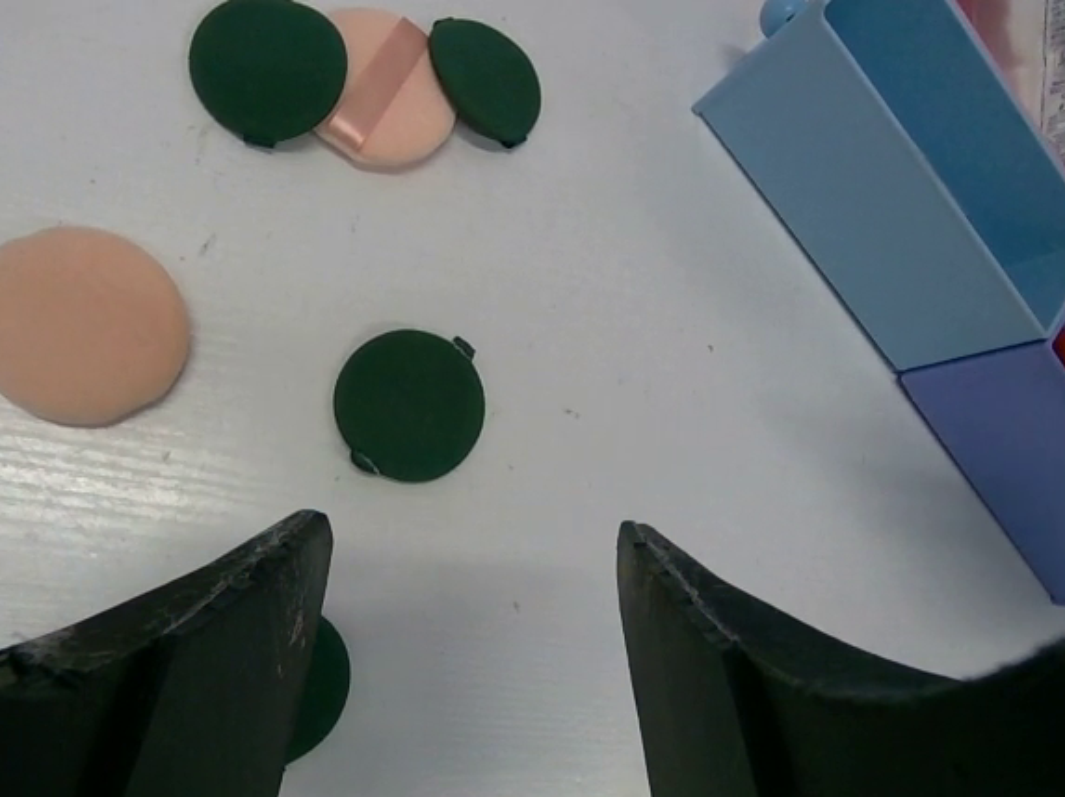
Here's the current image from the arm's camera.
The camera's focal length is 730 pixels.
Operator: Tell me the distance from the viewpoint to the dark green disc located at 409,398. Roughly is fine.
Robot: 10 in.
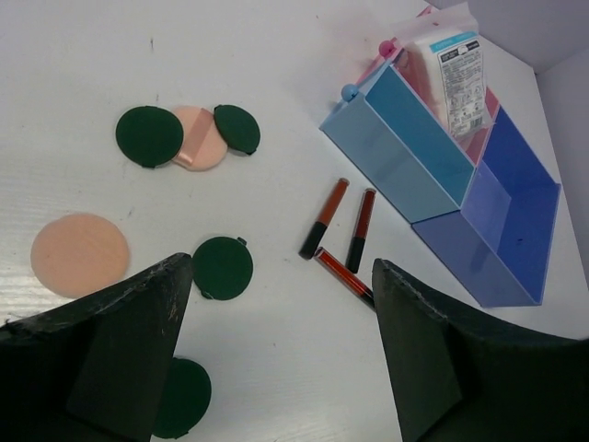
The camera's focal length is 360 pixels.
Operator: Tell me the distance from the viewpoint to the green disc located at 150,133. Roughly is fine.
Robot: 12 in.
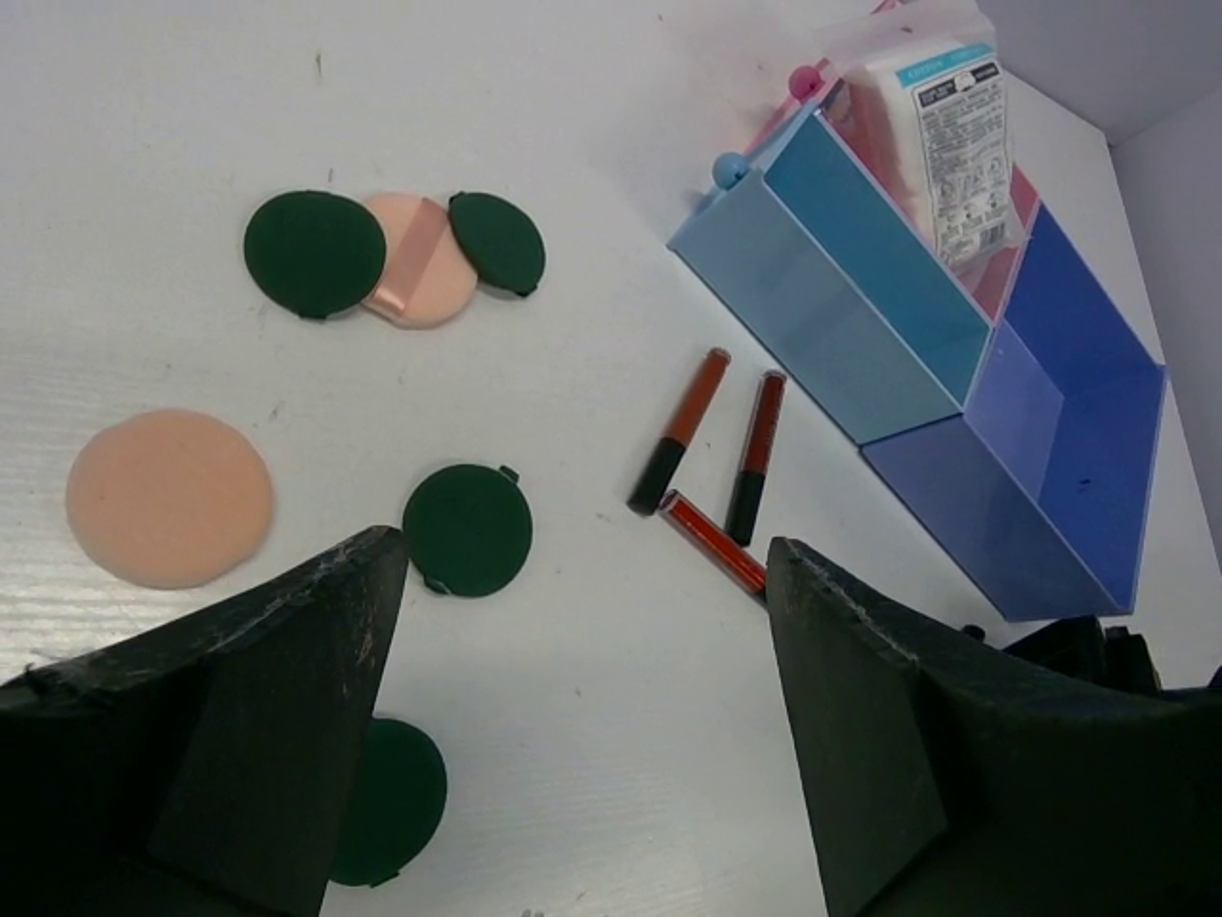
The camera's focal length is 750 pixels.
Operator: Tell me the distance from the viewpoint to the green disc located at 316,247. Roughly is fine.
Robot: 11 in.
